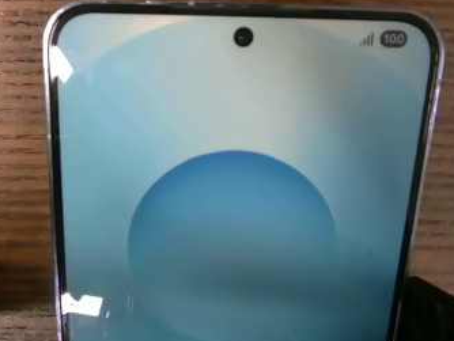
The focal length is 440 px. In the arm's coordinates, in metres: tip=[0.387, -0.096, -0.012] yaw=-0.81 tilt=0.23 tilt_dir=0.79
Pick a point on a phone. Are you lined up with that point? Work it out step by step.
Phone: pixel (243, 112)
Where the gripper would land: (183, 295)
Error right in the picture ≈ 0.011 m
Error up in the picture ≈ 0.041 m
Picture right, in the arm's axes = (cos(yaw), sin(yaw)) = (cos(-0.81), sin(-0.81)) = (0.689, -0.724)
Picture up, in the arm's axes = (-sin(yaw), cos(yaw)) = (0.724, 0.689)
Move = error right × picture right + error up × picture up = 0.011 × (0.689, -0.724) + 0.041 × (0.724, 0.689) = (0.037, 0.020) m
Target = tip + move = (0.387, -0.096) + (0.037, 0.020) = (0.424, -0.076) m
Length of the move = √(0.037² + 0.020²) = 0.042 m
Lined up (within 0.02 m)? 0.042 ≥ 0.02, so no
